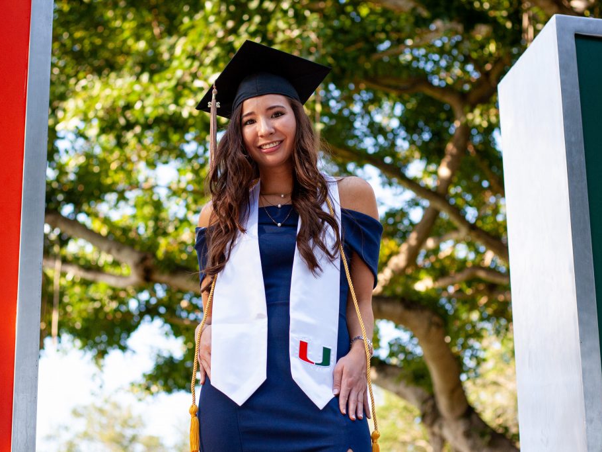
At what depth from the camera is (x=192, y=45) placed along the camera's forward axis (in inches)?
308

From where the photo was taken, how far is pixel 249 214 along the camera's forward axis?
2.86 meters

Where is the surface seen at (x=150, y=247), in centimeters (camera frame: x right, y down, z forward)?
(-188, 26, 1088)

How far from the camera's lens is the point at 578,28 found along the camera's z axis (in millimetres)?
2915

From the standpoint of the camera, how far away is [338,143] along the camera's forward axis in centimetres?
1001

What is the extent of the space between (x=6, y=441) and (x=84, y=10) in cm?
804

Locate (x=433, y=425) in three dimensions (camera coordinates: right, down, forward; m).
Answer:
(1.56, 2.35, 10.30)

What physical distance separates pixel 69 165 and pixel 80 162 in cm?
16

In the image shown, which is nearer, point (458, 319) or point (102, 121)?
point (102, 121)

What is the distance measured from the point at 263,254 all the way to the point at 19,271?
2.47 feet

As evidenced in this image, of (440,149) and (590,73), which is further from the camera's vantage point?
(440,149)

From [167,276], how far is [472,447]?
3865 millimetres

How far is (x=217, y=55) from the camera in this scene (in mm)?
7594

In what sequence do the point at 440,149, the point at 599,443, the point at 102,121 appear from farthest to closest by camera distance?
the point at 440,149 → the point at 102,121 → the point at 599,443

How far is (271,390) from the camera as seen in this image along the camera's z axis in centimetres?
259

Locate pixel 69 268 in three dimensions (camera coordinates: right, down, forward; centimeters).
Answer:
(-284, 52, 1066)

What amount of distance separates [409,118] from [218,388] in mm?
8603

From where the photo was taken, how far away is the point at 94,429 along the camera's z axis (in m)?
35.2

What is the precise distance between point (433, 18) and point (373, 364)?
4.71 m

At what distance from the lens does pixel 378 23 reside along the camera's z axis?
8689 mm

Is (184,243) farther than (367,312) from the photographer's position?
Yes

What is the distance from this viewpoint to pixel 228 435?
2601 mm

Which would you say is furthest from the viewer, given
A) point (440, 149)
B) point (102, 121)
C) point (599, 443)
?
point (440, 149)
